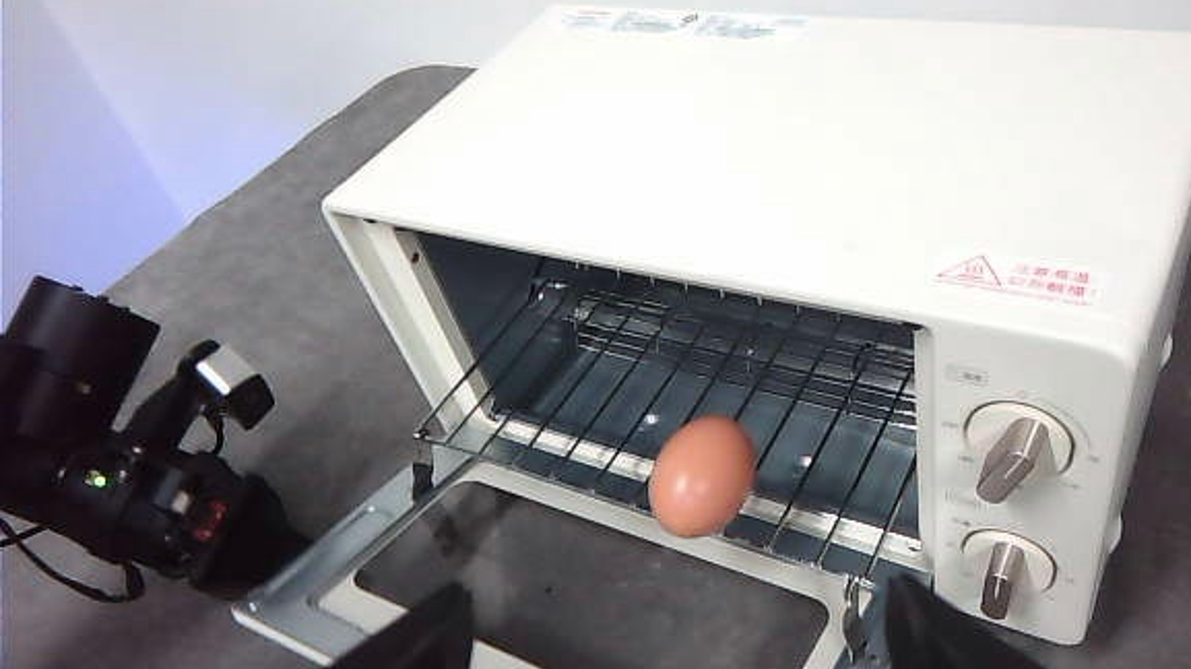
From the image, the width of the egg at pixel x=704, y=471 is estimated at 4.2 centimetres.
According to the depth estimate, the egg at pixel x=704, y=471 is 40.2 centimetres from the camera.
